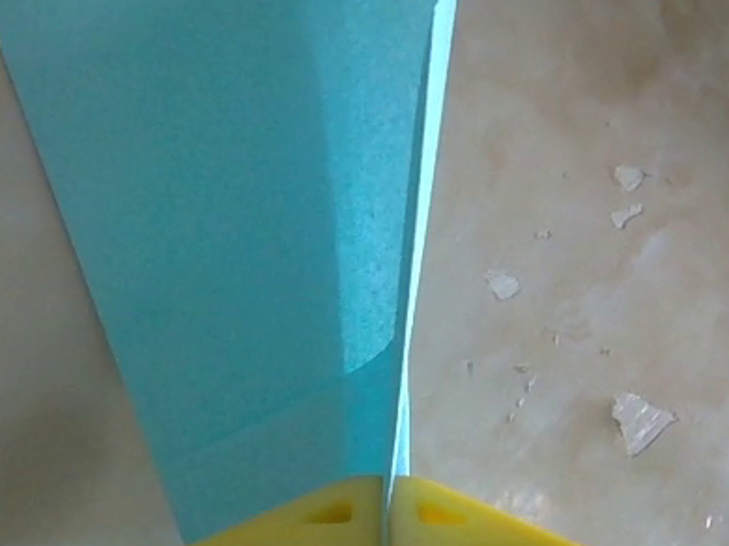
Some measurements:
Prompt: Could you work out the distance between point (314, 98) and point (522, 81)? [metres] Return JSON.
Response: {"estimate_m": 0.053}

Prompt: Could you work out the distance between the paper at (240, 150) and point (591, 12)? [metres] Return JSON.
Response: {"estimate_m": 0.103}

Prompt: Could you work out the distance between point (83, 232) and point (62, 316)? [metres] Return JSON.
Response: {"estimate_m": 0.014}

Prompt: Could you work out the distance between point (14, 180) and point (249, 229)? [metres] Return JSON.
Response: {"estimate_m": 0.040}

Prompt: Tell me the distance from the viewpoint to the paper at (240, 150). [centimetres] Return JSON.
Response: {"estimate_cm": 13.8}

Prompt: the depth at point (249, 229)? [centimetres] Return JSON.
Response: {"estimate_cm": 13.5}

